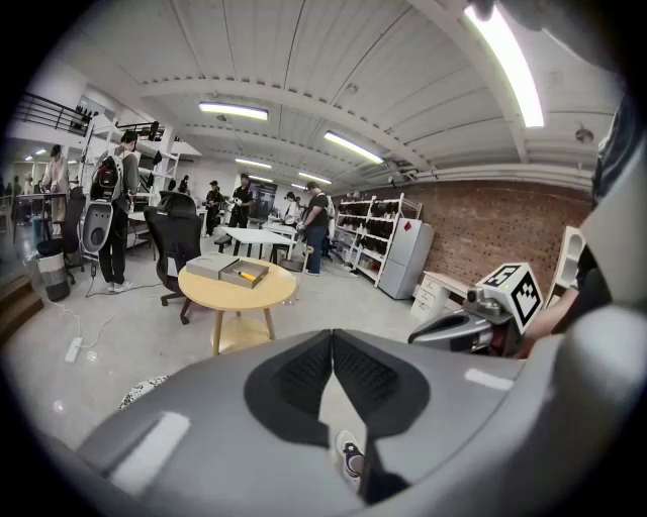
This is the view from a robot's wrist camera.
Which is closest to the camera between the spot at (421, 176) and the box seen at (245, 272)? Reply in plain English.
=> Closer: the box seen at (245, 272)
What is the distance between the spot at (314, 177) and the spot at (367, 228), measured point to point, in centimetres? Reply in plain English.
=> Best guess: 287 centimeters.
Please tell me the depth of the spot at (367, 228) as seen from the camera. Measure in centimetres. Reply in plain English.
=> Estimated at 372 centimeters.
